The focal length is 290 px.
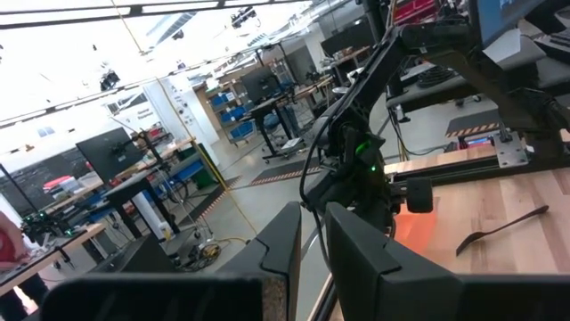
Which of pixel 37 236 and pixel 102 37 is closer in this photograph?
pixel 37 236

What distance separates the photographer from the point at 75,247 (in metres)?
2.14

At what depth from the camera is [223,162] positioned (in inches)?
229.89

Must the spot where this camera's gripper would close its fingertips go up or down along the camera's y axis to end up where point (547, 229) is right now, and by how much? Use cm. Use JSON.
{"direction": "down", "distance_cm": 8.8}

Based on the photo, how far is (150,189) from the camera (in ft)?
10.60

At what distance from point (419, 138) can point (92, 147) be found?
128.12 inches

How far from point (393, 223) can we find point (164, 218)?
3.75 meters

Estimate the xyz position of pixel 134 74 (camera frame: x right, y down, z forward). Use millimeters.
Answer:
(-2697, -1556, 5030)

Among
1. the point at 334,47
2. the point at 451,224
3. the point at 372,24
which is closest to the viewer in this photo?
the point at 451,224

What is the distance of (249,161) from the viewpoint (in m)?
5.53

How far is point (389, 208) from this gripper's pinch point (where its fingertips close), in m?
0.41

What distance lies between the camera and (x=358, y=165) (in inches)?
16.81

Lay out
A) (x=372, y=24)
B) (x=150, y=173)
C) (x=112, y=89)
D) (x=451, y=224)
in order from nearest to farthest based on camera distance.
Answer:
(x=451, y=224) < (x=372, y=24) < (x=150, y=173) < (x=112, y=89)

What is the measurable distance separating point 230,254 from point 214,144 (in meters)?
3.61

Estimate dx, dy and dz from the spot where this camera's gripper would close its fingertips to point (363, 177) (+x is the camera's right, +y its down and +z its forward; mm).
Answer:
(106, 3, 329)

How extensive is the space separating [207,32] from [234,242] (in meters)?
4.33

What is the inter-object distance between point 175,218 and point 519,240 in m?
4.04

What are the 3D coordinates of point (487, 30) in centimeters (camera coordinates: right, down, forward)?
(54.7, -36.1, 77.9)

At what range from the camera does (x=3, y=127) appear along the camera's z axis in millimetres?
3867

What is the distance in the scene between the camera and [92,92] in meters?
4.64

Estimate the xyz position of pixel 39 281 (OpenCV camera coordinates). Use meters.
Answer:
(-1.839, 0.876, 2.117)

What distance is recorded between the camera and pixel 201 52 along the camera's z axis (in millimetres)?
5602

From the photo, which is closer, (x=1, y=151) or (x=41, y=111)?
(x=1, y=151)

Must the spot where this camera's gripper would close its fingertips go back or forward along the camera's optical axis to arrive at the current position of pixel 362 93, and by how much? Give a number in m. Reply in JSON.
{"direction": "forward", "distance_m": 0.311}

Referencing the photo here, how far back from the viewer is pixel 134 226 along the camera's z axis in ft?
9.62

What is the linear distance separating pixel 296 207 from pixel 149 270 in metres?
2.46

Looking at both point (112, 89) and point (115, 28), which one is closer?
point (115, 28)
